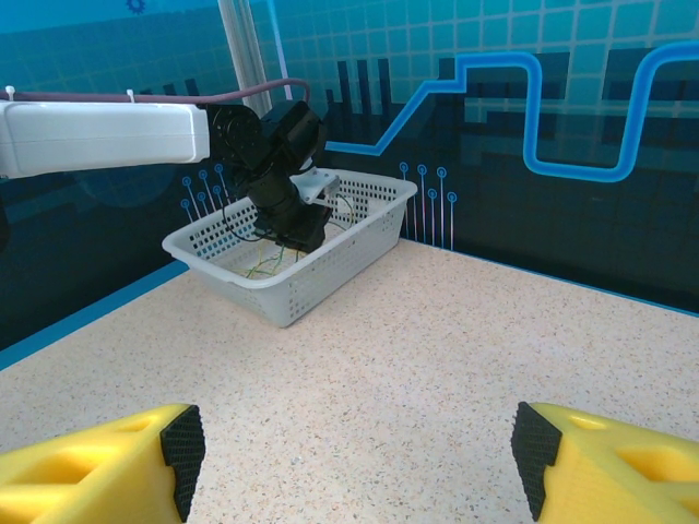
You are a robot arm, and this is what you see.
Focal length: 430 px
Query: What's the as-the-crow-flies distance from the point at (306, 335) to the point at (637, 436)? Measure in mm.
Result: Approximately 517 mm.
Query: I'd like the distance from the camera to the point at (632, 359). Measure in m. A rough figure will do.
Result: Approximately 0.46 m.
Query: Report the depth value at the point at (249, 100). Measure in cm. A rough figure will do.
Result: Approximately 85 cm.
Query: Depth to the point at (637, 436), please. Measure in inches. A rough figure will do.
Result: Approximately 3 in.
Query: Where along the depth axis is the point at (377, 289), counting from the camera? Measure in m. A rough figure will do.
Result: Approximately 0.64 m.
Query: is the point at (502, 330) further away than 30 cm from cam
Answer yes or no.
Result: Yes.
